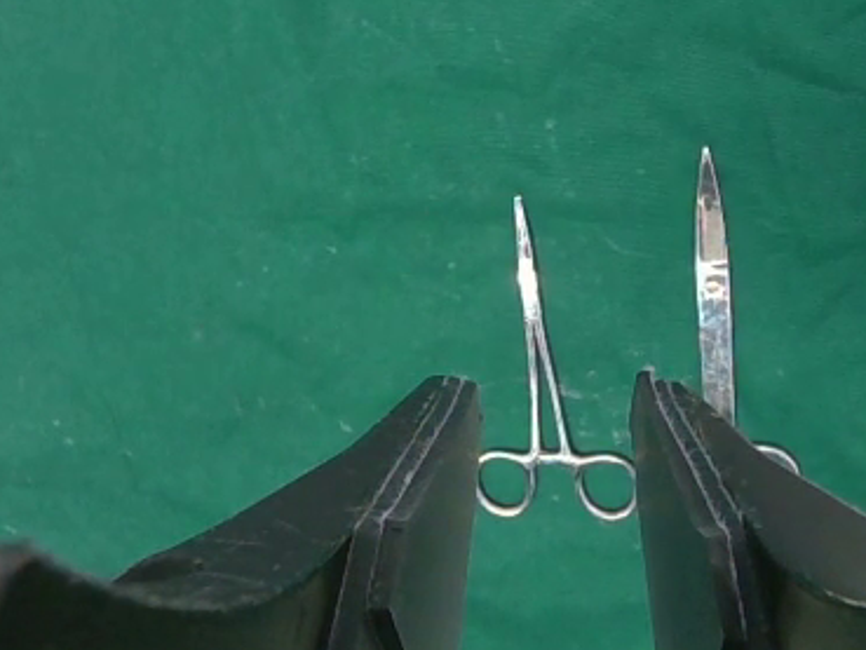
Question: Tell me how much farther the gripper must advance to line up with the cloth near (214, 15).
(1) 296 mm (2) 99 mm (3) 57 mm (4) 171 mm
Answer: (4)

Question: Can you confirm the jaws are lined up with the cloth to within 50 mm?
(1) Yes (2) No
Answer: (2)

